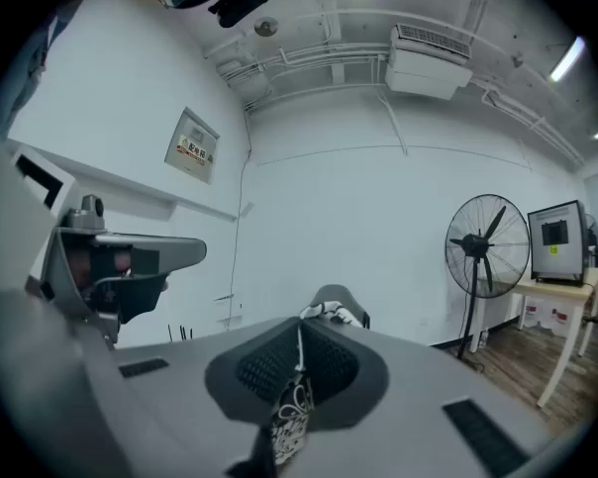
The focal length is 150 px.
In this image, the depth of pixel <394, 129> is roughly 133 cm.
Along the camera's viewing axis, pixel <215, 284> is 123 cm out.
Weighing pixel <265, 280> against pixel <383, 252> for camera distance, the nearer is pixel <383, 252>.
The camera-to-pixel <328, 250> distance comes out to 138 cm.
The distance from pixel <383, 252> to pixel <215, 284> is 156 cm.
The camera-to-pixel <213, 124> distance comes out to 117 cm.
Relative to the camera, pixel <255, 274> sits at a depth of 154 cm.
